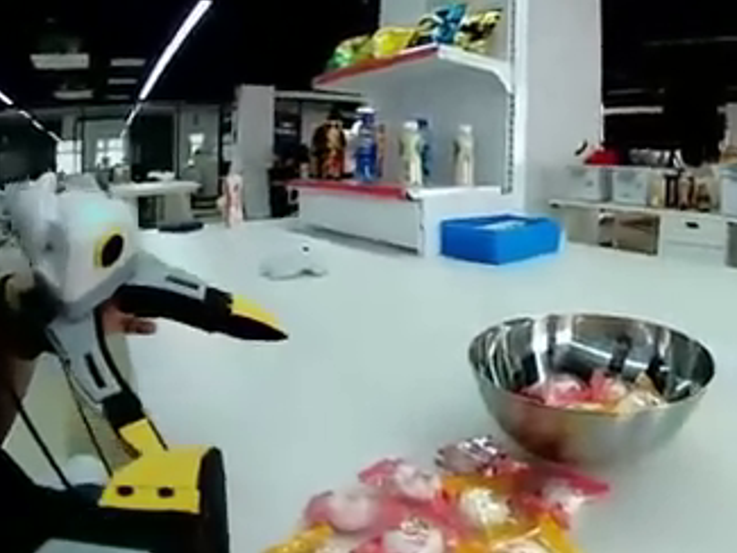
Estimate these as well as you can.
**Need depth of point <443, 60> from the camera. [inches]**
Somewhere near 44.7 inches.

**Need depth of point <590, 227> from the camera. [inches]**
Somewhere near 120.7 inches.

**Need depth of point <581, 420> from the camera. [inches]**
Somewhere near 10.5 inches.

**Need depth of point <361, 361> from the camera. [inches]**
Somewhere near 23.0 inches.

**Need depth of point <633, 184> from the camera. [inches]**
Somewhere near 95.4 inches.

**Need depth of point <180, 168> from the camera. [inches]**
Somewhere near 270.2 inches.

